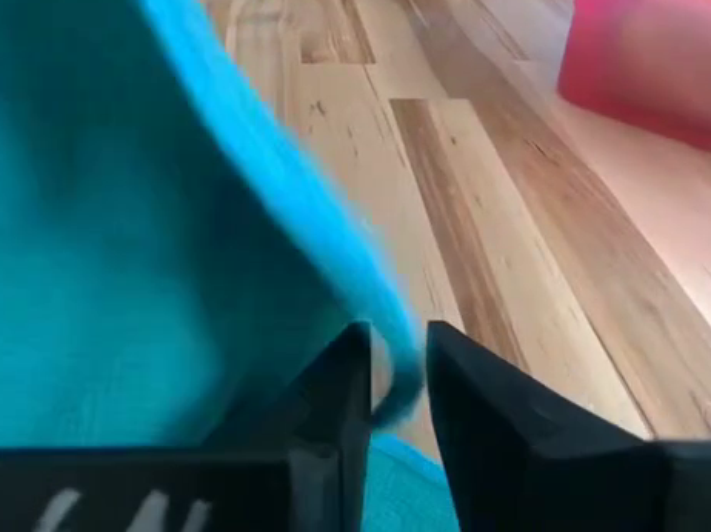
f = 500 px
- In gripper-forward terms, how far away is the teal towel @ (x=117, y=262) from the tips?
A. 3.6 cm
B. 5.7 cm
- B
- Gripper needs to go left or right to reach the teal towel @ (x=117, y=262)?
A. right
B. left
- B
